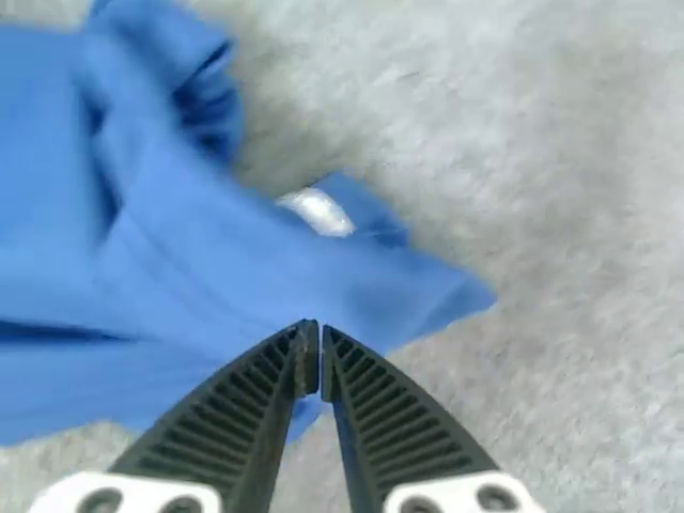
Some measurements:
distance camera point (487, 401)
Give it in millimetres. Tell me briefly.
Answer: The z-distance from the camera to point (487, 401) is 221 millimetres.
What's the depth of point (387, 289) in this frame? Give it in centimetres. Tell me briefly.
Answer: The distance from the camera to point (387, 289) is 18 centimetres.
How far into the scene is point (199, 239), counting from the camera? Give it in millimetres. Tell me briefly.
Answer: Seen from the camera, point (199, 239) lies at a depth of 170 millimetres.
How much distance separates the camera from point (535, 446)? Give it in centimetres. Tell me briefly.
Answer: Looking through the camera, point (535, 446) is about 23 centimetres away.
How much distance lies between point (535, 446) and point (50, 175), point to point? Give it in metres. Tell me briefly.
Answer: The distance from point (535, 446) to point (50, 175) is 0.23 metres.
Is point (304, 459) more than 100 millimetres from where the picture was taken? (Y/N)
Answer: Y
